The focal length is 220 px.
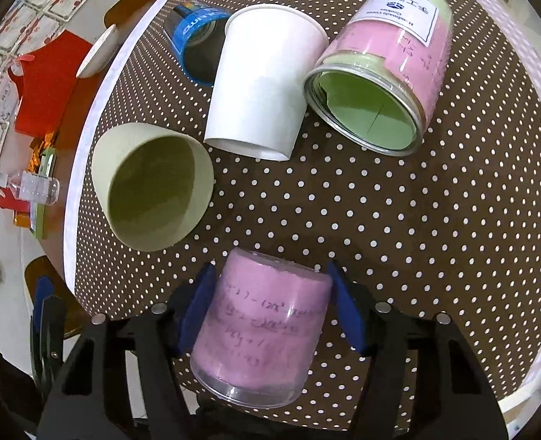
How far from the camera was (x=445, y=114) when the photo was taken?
100mm

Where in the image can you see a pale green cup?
(152,189)

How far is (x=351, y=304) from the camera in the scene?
0.261 feet

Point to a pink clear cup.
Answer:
(266, 328)

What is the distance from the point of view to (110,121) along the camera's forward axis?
0.755 feet

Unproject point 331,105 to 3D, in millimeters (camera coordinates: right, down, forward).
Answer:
(34, -62, 106)

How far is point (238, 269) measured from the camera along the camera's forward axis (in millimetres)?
95

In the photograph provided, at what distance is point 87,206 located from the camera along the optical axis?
0.229 metres

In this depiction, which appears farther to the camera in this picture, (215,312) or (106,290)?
(106,290)

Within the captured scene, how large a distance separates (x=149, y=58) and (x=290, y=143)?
0.944 feet

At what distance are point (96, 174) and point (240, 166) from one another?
10.1cm

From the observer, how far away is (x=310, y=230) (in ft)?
0.419

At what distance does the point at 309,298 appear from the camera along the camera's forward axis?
8.6 centimetres

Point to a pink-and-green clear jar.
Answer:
[377,75]

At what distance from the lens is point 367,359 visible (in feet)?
0.352

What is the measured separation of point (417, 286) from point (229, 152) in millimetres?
152

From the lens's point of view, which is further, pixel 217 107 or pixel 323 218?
pixel 323 218

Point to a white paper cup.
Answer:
[263, 82]

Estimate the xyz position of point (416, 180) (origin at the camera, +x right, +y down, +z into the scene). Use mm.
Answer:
(86, -22, 108)

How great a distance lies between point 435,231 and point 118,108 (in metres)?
0.374

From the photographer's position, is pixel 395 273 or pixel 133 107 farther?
pixel 133 107

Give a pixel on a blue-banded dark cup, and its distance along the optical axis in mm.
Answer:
(195,35), 96 mm
